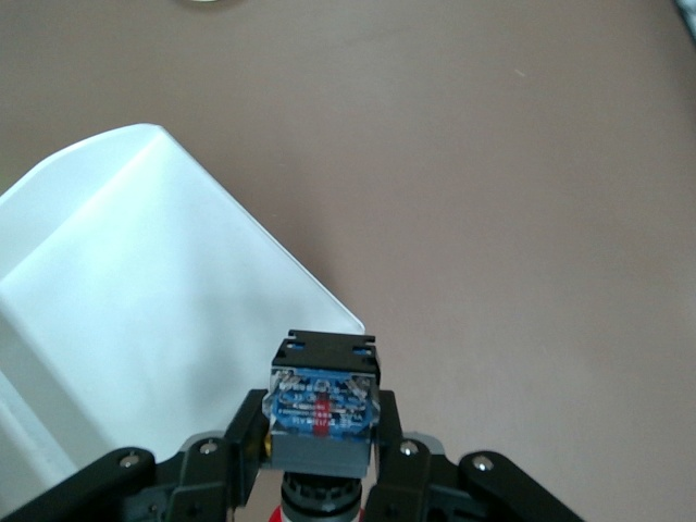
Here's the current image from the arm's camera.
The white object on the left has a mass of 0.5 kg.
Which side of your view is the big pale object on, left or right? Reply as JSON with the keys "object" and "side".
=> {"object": "big pale object", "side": "left"}
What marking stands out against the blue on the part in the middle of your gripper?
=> A red stripe
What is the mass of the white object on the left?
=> The white object on the left has a mass of 0.5 kg.
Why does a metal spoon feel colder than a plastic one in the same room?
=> Metal conducts heat away from your hand faster than plastic does.
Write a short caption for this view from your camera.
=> A black gripper with a blue circuit board behind a clear cover reaches over a plain surface beside a smooth white object.
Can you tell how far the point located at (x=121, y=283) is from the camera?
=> 36.8 cm
